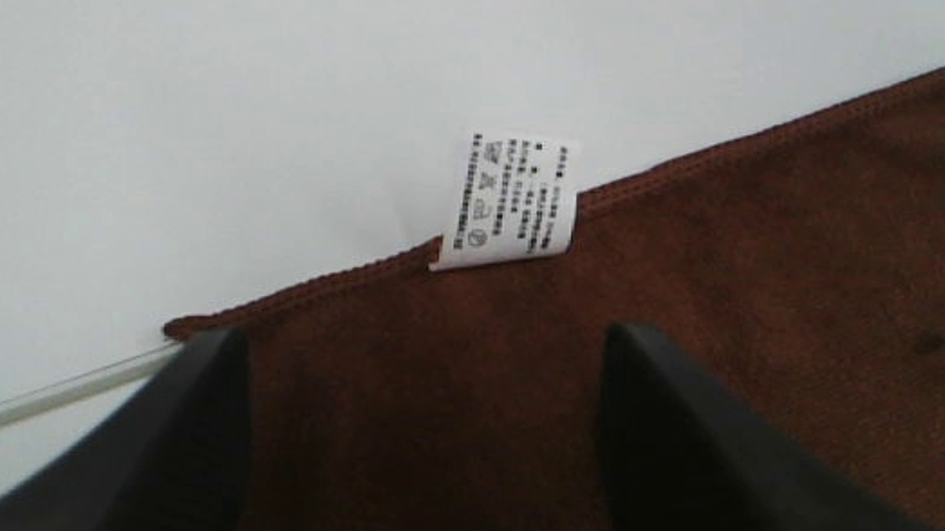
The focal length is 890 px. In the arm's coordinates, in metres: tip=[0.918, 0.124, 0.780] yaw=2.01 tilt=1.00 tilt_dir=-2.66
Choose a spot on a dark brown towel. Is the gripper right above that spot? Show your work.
Dark brown towel: pixel (819, 251)
Spot straight below the gripper: (432, 518)
Offset right in the picture ~ 0.090 m
Offset up in the picture ~ 0.059 m
Picture right, in the arm's axes = (cos(yaw), sin(yaw)) = (cos(2.01), sin(2.01)) = (-0.425, 0.905)
Picture up, in the arm's axes = (-sin(yaw), cos(yaw)) = (-0.905, -0.425)
Move = offset right * picture right + offset up * picture up = 0.090 * (-0.425, 0.905) + 0.059 * (-0.905, -0.425) = (-0.092, 0.056) m
Goal = tip + move = (0.918, 0.124) + (-0.092, 0.056) = (0.826, 0.180) m
Distance to move = sqrt((-0.092)**2 + 0.056**2) = 0.108 m
Lined up (within 0.02 m)? 0.108 >= 0.02, so no
